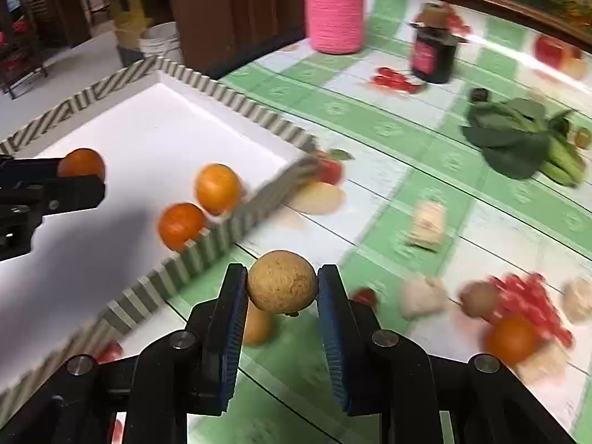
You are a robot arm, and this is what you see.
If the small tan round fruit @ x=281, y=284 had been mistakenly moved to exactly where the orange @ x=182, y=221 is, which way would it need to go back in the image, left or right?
right
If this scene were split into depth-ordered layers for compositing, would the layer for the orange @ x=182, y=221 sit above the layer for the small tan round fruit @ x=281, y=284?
no
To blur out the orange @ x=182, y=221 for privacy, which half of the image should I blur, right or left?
left
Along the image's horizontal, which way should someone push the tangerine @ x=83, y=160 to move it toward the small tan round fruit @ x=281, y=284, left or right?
right
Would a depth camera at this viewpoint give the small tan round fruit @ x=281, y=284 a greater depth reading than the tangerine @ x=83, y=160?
no
